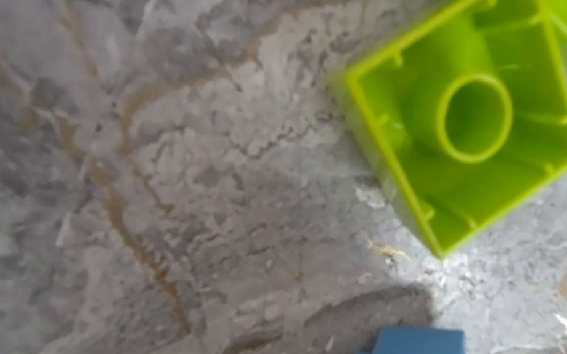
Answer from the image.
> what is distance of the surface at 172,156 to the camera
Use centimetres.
about 8.2 cm
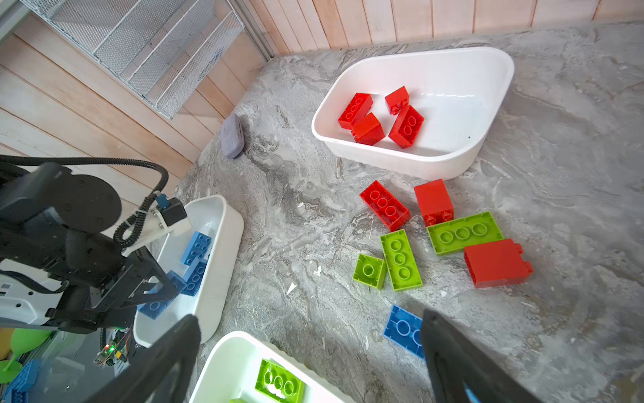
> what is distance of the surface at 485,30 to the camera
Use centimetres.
about 39.1 cm
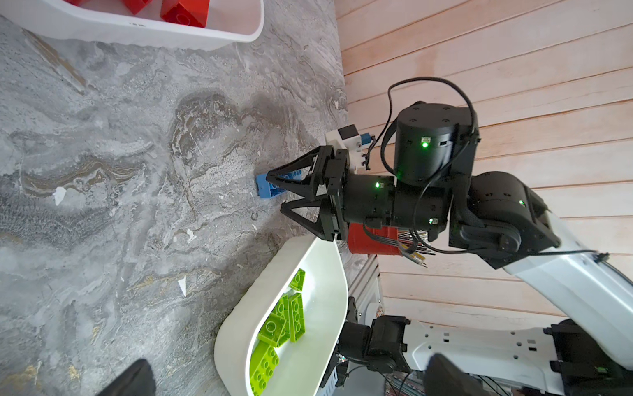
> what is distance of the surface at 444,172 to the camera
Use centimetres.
about 28.6 cm
